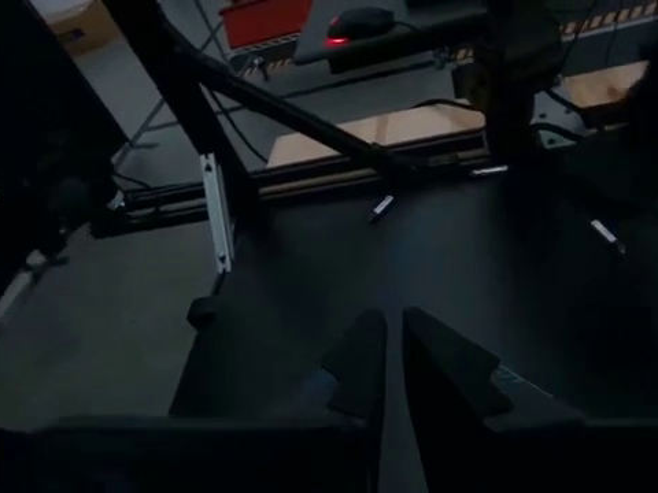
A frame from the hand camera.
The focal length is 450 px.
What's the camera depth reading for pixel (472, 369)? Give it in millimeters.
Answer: About 71 mm
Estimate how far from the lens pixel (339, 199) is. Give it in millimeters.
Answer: About 594 mm
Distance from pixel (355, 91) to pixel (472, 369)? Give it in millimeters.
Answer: About 2619 mm
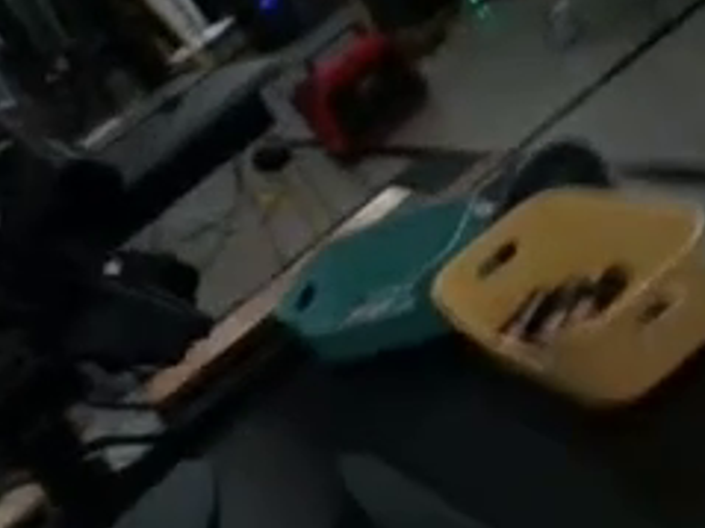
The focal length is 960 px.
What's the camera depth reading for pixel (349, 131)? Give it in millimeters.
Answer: About 3960 mm
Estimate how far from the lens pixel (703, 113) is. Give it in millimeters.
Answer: About 2759 mm
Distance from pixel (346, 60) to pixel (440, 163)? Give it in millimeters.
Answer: About 734 mm
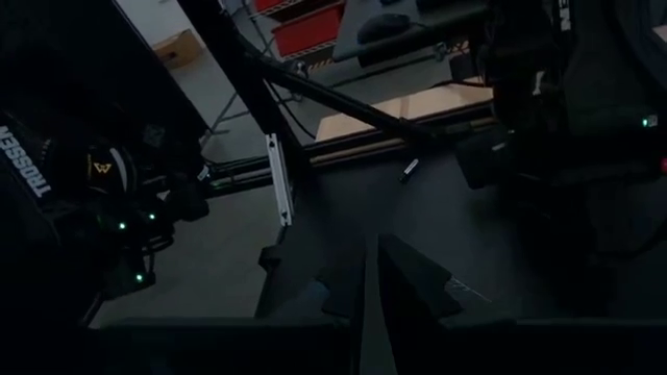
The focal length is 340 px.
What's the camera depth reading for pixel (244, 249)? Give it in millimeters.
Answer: About 1815 mm
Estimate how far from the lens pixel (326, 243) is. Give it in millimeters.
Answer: About 485 mm
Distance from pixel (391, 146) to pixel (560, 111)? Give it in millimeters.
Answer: About 346 mm
